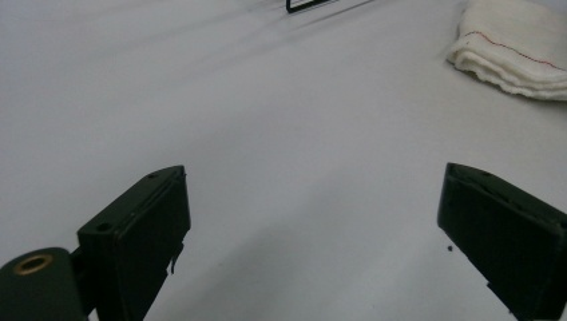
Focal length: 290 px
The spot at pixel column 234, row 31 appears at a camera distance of 0.248 m.
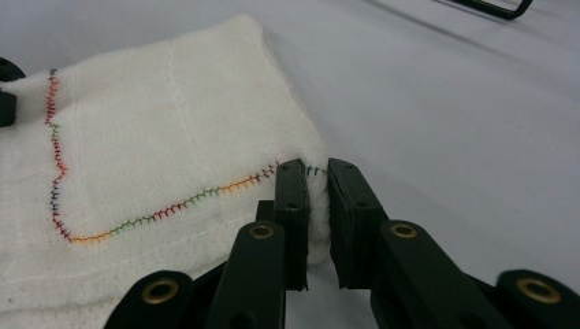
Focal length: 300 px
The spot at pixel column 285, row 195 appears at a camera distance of 0.079 m.
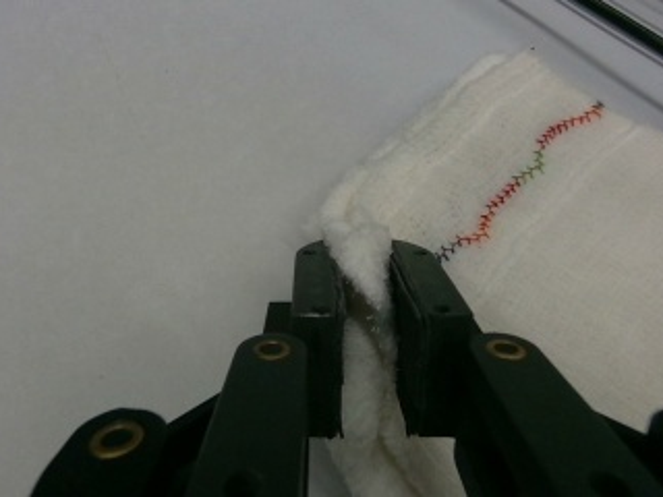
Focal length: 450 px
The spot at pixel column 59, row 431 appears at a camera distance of 0.100 m.
